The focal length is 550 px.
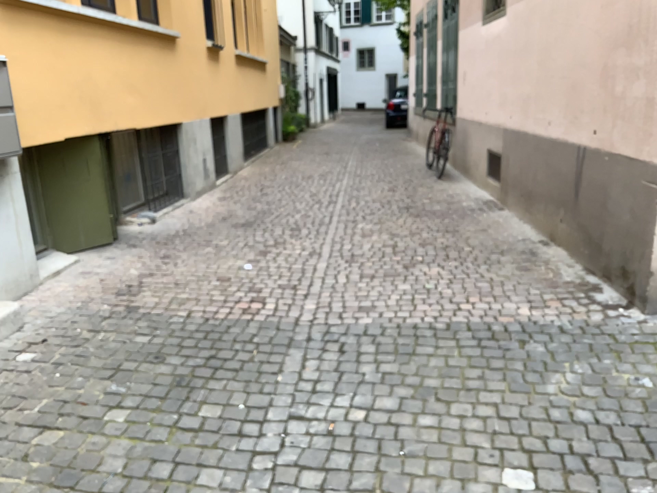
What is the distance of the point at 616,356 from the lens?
292 cm

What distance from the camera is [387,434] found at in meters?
2.41

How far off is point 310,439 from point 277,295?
5.80ft

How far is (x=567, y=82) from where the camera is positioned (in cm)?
449

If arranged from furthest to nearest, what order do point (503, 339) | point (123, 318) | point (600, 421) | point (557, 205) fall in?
point (557, 205), point (123, 318), point (503, 339), point (600, 421)

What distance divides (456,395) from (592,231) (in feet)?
6.75

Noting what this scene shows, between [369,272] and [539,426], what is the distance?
2.26 meters

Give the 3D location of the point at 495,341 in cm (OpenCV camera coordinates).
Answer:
(100, 55, 319)

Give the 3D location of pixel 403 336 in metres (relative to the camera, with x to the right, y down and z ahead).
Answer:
(0.48, 0.54, 3.34)

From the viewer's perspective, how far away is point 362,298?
3.98m

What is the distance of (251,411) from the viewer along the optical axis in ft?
8.63

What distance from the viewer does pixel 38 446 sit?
2318 millimetres

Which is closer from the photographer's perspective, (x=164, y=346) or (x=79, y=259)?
(x=164, y=346)

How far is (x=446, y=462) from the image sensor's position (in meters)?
2.20

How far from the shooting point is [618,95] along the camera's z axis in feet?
11.9

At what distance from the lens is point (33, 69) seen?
4.11 metres

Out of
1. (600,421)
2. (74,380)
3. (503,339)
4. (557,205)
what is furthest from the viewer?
(557,205)

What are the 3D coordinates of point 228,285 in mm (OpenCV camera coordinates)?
(-738, 298, 4297)

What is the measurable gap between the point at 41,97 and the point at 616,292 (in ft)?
14.4

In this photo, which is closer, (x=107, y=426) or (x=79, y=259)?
(x=107, y=426)

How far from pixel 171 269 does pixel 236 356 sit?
5.68 feet

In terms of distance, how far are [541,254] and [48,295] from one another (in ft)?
12.9

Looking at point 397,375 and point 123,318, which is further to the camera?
point 123,318
